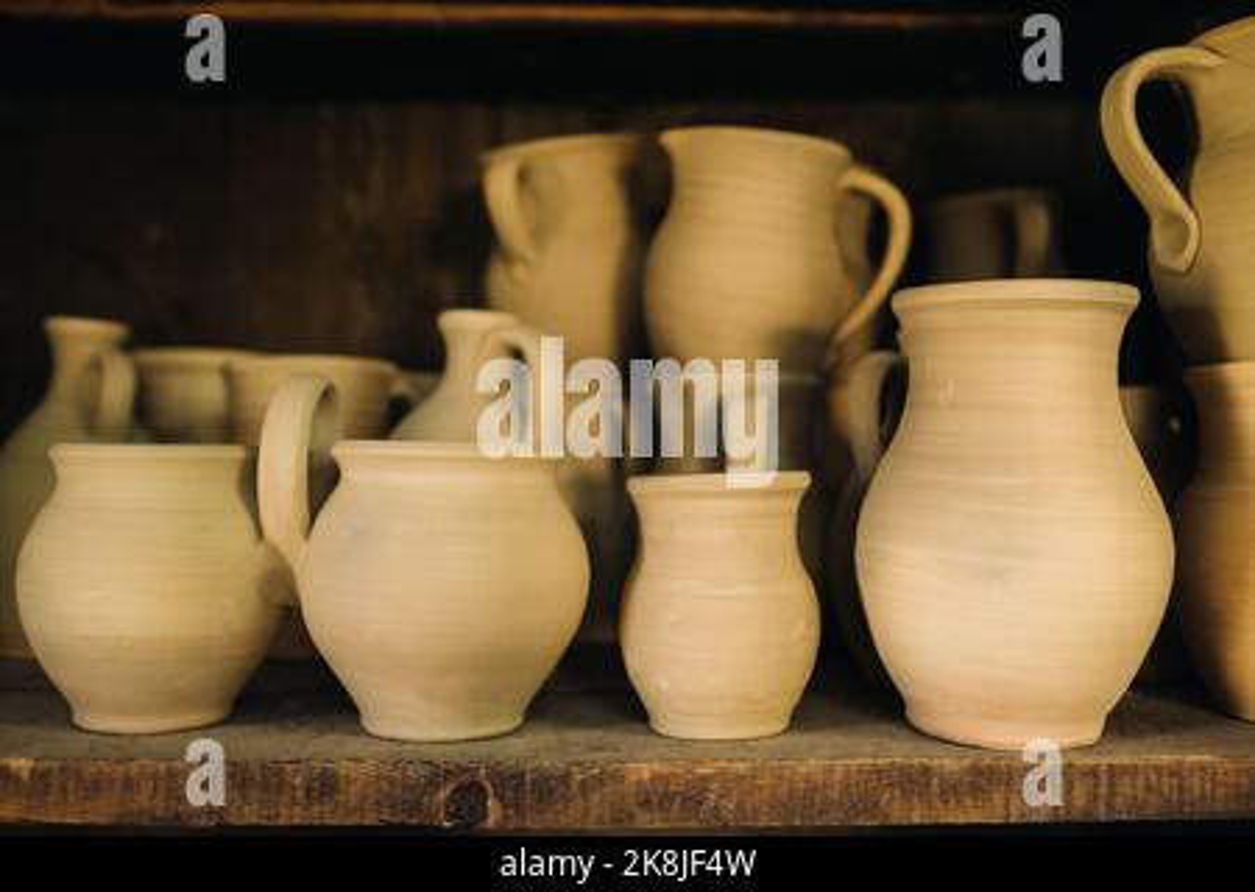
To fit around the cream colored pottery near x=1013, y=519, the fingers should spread 12.7 cm.
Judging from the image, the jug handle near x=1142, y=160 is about 9.7 cm long.
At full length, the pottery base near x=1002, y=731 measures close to 8.1 cm.
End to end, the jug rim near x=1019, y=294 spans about 10.2 cm.
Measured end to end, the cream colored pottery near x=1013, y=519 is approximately 19.7 cm.
